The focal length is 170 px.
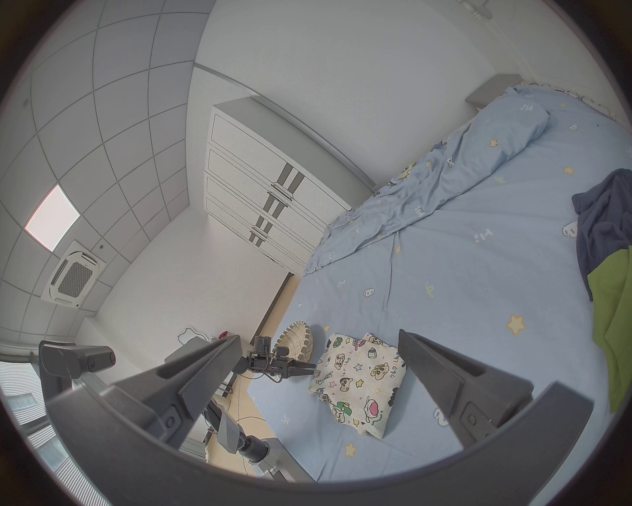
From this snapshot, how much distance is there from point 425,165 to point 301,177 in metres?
0.951

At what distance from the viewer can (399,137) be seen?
121.2 centimetres

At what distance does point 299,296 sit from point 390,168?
143.1 centimetres

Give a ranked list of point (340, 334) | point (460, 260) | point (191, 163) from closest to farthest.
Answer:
point (460, 260) < point (340, 334) < point (191, 163)

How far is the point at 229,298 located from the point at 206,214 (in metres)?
2.019

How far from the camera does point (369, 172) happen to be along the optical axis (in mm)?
1578

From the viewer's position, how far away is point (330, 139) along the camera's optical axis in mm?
1446

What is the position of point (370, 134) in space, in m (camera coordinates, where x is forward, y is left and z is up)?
(1.290, -0.491, 1.068)

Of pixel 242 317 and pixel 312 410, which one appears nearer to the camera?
pixel 312 410

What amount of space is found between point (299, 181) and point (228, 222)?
145.9cm

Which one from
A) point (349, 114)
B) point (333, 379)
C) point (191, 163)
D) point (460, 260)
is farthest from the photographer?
point (191, 163)

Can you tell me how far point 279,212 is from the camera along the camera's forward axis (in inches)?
68.94

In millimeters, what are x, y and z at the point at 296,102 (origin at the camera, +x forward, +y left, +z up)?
(1256, 178, 1411)

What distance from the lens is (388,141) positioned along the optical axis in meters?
1.275

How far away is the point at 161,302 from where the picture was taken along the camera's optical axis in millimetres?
2523

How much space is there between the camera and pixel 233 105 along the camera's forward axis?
44.93 inches

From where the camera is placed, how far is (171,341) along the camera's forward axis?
237.5cm

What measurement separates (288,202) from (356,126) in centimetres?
95.0

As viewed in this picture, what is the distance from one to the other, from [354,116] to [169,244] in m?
3.974

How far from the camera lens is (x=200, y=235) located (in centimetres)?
334.6

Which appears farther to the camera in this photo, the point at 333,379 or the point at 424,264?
the point at 424,264

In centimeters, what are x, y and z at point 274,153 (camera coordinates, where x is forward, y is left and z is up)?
(123.7, 32.8, 81.5)

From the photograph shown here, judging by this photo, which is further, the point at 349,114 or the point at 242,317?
the point at 242,317
